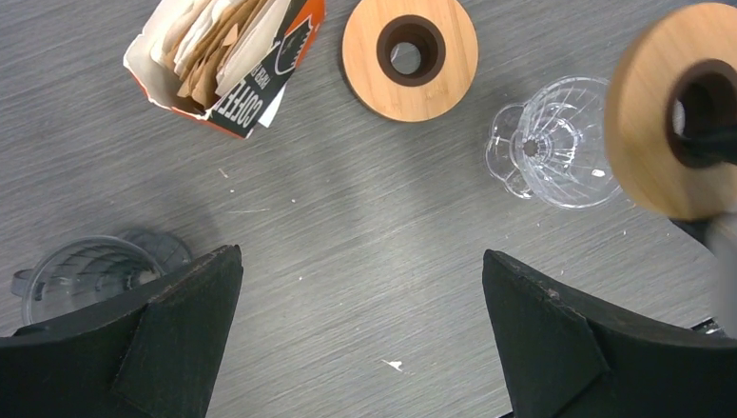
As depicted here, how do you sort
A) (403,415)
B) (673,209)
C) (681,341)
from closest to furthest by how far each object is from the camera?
(681,341) < (673,209) < (403,415)

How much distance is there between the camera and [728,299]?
125 millimetres

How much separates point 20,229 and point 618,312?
44.8cm

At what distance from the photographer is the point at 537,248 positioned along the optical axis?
411mm

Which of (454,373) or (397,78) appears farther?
(454,373)

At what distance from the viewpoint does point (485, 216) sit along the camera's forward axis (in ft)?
1.319

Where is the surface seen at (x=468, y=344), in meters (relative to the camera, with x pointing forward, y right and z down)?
(0.413, 0.100, 0.136)

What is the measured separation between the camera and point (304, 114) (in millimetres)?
374

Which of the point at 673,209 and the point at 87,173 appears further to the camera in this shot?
the point at 87,173

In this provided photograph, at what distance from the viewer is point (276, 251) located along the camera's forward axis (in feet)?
1.257

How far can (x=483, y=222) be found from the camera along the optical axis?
15.85 inches

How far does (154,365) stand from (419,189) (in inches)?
12.68

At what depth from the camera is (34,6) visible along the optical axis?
1.118 feet

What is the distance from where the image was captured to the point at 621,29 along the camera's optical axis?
1.311 feet

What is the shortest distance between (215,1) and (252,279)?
23.5 centimetres

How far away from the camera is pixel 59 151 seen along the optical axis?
354mm

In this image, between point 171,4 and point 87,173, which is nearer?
point 171,4

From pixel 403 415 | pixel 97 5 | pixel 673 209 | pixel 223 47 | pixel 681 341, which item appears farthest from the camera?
pixel 403 415

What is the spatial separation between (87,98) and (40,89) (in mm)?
38

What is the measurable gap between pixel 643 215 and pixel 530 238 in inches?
4.93

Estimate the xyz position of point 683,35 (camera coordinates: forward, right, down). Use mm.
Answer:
(216, 168, -92)

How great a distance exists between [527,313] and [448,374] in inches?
13.31

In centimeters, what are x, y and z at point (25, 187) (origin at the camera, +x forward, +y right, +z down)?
(35.3, -29.9, -1.9)
